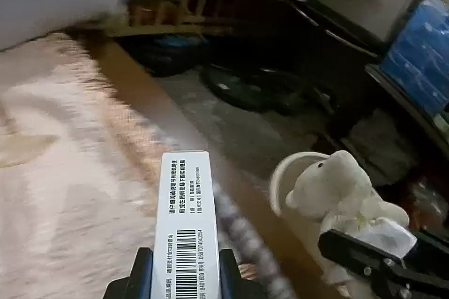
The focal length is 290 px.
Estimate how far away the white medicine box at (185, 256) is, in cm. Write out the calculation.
Physical span ≈ 2.4 cm
Endpoints: (153, 256), (219, 256)
Span in pixels = 219 − 153 = 66 px
Depth = focal length × physical span ÷ span in pixels = 290 × 2.4 ÷ 66 = 10.5 cm
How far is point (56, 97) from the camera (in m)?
0.259
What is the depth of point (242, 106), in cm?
112.5
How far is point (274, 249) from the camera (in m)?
0.231
